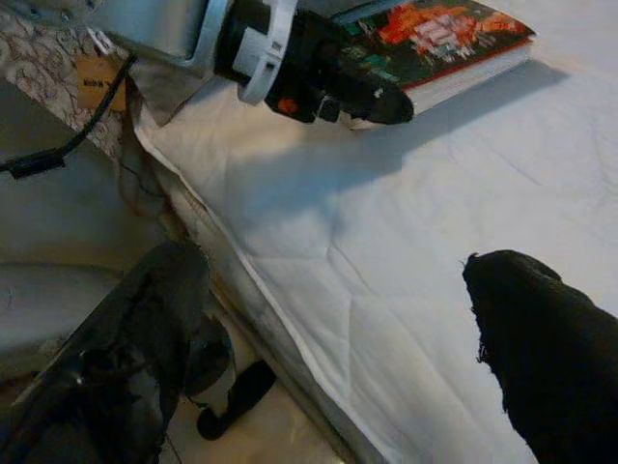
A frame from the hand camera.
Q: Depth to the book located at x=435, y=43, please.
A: It's about 37.0 cm away.
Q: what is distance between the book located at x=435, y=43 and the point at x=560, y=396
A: That's roughly 37.3 cm.
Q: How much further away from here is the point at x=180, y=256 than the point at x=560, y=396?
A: Around 2.6 cm, I think.
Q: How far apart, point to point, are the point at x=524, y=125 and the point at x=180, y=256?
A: About 32.6 cm, straight-line.
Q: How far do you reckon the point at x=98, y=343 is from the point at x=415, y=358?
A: Roughly 22.8 cm in a straight line.
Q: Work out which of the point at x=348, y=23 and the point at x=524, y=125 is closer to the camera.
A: It looks like the point at x=524, y=125 is nearer.
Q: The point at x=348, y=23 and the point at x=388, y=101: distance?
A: Around 20.9 cm, point to point.
